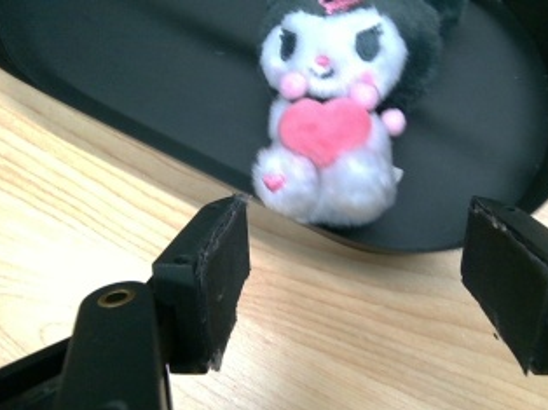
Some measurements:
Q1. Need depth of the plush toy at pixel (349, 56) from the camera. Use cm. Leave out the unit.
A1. 14.3

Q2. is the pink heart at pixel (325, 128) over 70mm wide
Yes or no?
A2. No.

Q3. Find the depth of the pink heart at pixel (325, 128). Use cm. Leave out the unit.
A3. 13.6

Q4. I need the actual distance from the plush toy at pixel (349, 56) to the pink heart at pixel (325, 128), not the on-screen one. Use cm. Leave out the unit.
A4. 3.1

